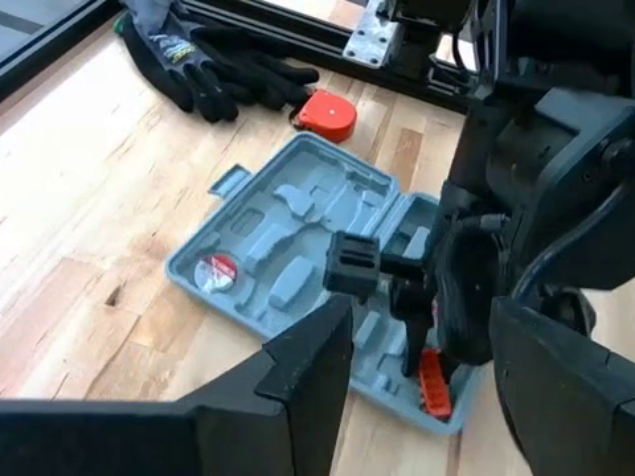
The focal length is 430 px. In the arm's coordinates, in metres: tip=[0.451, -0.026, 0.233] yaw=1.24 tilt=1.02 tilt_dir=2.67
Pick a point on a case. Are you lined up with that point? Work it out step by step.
Case: at (286, 238)
Where the gripper would land if lowered vertically: below the picture
Offset right in the picture ≈ -0.051 m
Offset up in the picture ≈ 0.188 m
Picture right, in the arm's axes = (cos(yaw), sin(yaw)) = (cos(1.24), sin(1.24)) = (0.325, 0.946)
Picture up, in the arm's axes = (-sin(yaw), cos(yaw)) = (-0.946, 0.325)
Move = offset right × picture right + offset up × picture up = -0.051 × (0.325, 0.946) + 0.188 × (-0.946, 0.325) = (-0.194, 0.013) m
Goal = tip + move = (0.451, -0.026) + (-0.194, 0.013) = (0.257, -0.013) m
Length of the move = √((-0.194)² + 0.013²) = 0.194 m
Lined up (within 0.02 m)? 0.194 ≥ 0.02, so no
